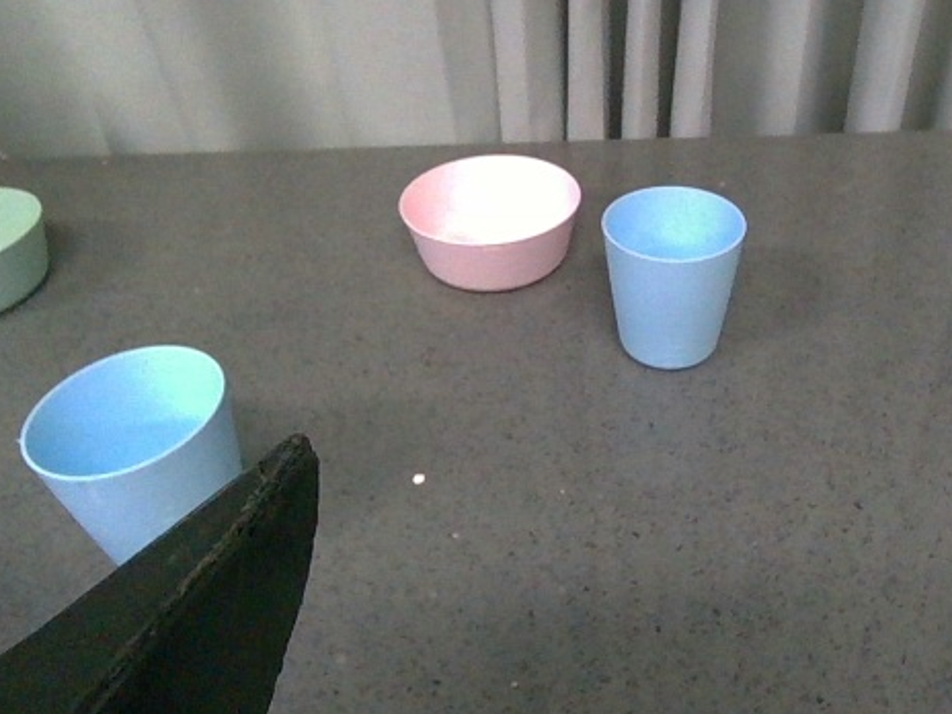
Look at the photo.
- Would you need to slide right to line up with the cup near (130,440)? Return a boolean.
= false
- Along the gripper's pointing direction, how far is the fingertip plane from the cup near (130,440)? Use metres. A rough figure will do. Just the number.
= 0.20
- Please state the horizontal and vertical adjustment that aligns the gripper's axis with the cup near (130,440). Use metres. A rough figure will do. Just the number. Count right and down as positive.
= -0.21, 0.17
